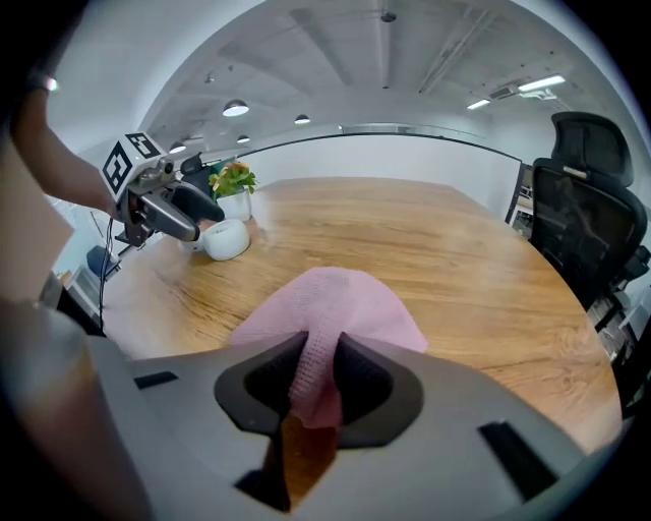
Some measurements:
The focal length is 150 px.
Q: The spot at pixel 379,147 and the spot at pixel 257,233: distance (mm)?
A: Around 764 millimetres
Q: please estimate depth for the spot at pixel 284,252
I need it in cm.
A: Around 22.0 centimetres
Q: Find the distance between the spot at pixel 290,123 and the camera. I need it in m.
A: Around 4.446 metres
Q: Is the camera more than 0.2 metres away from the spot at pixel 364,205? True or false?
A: True
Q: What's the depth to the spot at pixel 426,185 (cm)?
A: Around 59.8 centimetres
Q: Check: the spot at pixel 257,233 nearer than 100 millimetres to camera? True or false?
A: False
